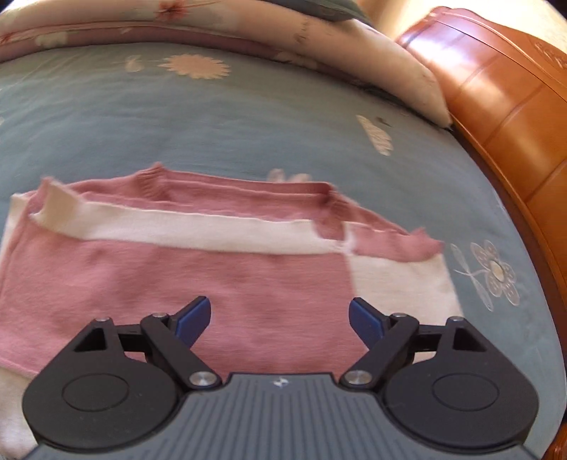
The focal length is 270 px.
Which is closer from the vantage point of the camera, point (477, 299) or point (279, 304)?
point (279, 304)

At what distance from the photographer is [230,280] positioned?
0.635ft

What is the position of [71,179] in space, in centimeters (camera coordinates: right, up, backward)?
(-22.1, 6.3, -20.9)

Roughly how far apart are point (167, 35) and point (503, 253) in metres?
0.941

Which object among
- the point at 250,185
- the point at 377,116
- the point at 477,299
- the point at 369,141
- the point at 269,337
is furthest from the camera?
the point at 377,116

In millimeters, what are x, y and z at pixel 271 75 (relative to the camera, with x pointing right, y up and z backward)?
(-20, 362, -505)

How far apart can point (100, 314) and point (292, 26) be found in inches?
26.76

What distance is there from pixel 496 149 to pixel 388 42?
50.3 centimetres

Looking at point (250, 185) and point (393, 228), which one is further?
point (393, 228)

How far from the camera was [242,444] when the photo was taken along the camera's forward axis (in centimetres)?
3.9

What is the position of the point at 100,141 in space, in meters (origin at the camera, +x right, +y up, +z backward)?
(-0.217, 0.119, -0.249)

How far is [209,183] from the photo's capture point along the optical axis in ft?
0.856

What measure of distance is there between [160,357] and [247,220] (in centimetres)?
16.7

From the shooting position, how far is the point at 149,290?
0.168 metres

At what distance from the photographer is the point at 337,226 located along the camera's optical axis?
0.909ft

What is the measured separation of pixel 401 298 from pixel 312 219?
12.2cm

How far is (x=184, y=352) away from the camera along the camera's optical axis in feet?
0.232

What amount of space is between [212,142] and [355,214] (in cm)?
19.4

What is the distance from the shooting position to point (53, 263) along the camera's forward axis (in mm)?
149

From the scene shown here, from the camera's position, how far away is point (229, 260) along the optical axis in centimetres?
20.2

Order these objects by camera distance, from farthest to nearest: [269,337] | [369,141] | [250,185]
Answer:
[369,141] → [250,185] → [269,337]

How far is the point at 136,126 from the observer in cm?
28.1

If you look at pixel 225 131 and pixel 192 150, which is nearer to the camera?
pixel 192 150
